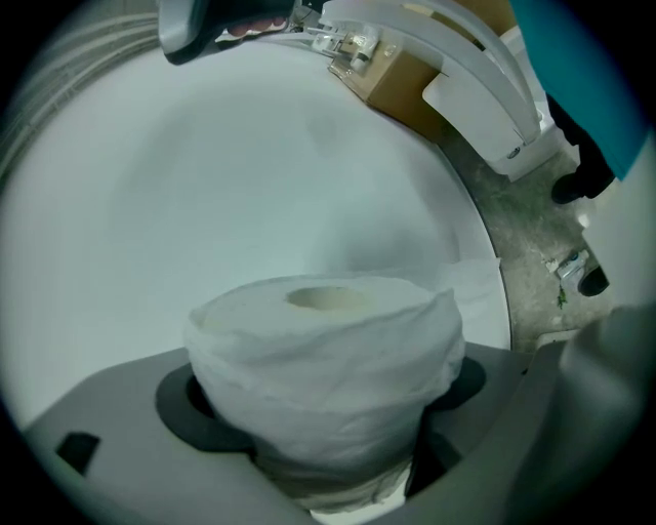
Between the surface at (229, 200) and the surface at (346, 178), the nearer to the camera turns out to be the surface at (229, 200).
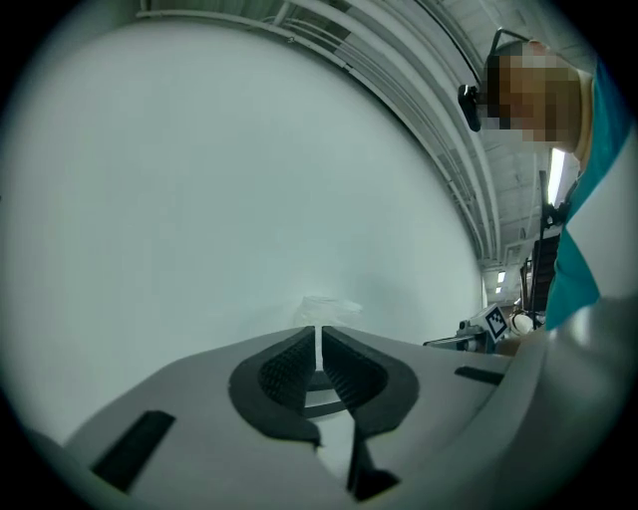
Between the surface at (206, 333) and the roll at (326, 307), the nearer to the camera turns out to be the surface at (206, 333).
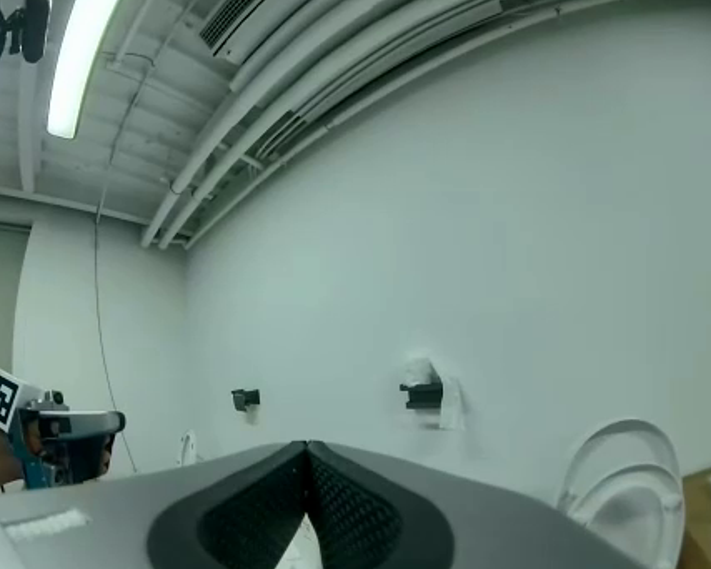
Between the surface at (343, 554) and the surface at (455, 366), the nearer to the camera turns out to be the surface at (343, 554).
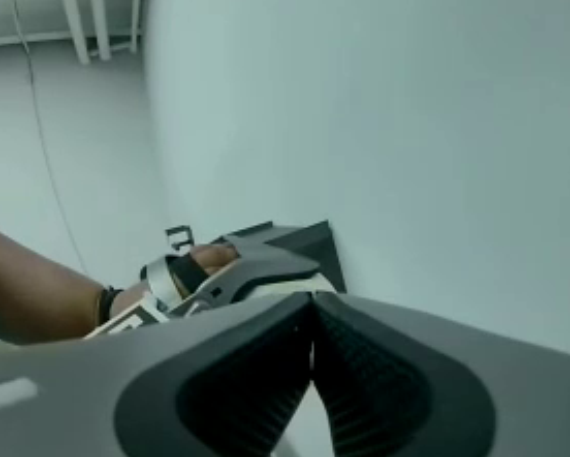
Between the surface at (215, 209) and the surface at (298, 141), the nearer to the camera turns out to be the surface at (298, 141).
